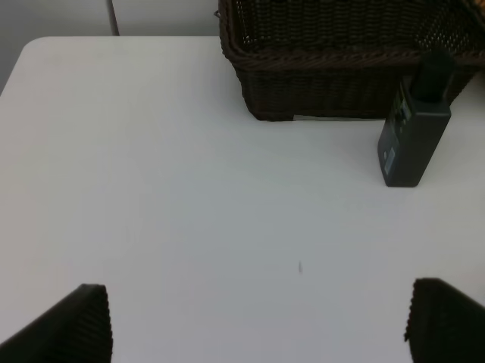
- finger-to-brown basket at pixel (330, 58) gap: 14.8 inches.
